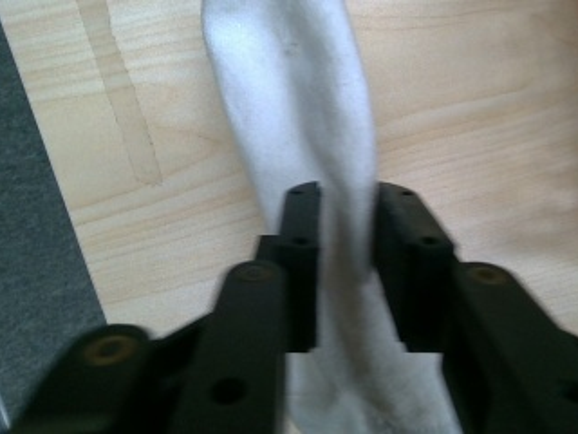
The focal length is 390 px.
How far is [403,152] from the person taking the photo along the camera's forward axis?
0.141 metres

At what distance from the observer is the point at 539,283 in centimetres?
14.7

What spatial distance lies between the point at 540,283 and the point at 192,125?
0.147 meters

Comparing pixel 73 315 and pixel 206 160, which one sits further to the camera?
pixel 73 315

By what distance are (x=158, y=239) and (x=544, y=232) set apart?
14.8 centimetres

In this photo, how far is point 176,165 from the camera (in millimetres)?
145

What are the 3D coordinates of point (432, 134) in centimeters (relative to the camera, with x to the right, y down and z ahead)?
(5.3, -3.0, 14.0)

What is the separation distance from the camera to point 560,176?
140 mm

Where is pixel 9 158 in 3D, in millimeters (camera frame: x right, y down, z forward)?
(-529, -112, 789)

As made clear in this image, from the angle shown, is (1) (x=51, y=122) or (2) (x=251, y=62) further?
(1) (x=51, y=122)

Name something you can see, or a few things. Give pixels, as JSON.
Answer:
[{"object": "white sock", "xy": [300, 100]}]

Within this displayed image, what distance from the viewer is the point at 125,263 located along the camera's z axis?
0.152 meters

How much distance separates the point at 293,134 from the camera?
0.114 metres

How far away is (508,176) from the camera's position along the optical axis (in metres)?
0.141

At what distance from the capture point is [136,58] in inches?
5.51

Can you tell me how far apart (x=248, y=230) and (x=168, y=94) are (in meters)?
0.055

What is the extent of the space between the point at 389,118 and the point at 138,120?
3.53 inches

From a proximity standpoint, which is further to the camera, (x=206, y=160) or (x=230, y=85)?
(x=206, y=160)
